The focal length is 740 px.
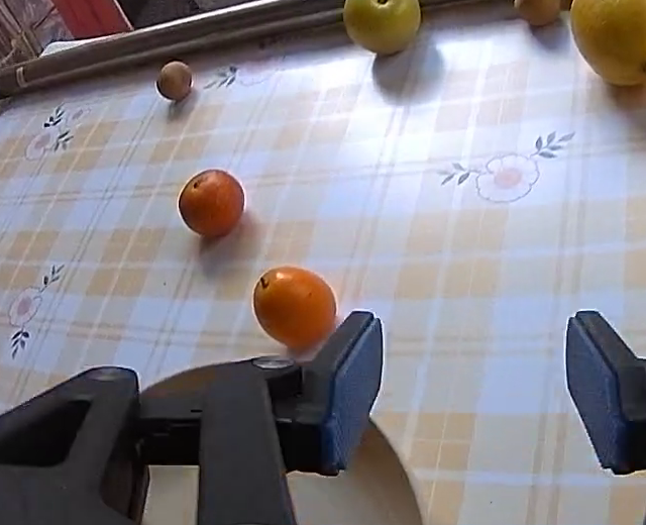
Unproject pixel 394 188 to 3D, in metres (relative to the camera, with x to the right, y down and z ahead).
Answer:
(0.037, -0.038, 0.387)

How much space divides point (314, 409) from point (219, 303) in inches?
11.91

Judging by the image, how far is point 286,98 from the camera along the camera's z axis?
18.73 inches

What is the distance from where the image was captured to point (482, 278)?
1.082ft

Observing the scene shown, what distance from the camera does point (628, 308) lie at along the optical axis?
28.7cm

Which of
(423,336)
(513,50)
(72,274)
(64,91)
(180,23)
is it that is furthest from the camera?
(64,91)

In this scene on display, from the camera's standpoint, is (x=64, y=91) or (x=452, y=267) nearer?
(x=452, y=267)

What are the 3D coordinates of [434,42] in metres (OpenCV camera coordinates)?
(0.066, -0.133, 0.441)

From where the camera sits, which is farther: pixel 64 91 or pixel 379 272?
pixel 64 91

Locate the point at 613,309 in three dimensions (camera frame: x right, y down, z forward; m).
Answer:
(0.116, 0.021, 0.290)

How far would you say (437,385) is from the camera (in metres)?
0.311

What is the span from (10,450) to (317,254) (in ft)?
1.003

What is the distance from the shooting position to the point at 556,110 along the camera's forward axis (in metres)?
0.365

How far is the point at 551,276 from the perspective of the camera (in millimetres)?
314

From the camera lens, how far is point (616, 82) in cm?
33.7

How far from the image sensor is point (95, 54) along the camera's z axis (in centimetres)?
60.7

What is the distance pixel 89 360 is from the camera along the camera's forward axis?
1.375 ft

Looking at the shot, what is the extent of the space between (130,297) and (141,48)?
0.794ft

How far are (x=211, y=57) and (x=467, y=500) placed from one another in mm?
393

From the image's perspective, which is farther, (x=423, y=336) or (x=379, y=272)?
(x=379, y=272)

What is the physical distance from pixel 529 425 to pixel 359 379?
0.599 ft

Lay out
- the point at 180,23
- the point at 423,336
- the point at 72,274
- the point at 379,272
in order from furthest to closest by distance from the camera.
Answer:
1. the point at 180,23
2. the point at 72,274
3. the point at 379,272
4. the point at 423,336

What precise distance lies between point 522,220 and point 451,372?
0.261 feet
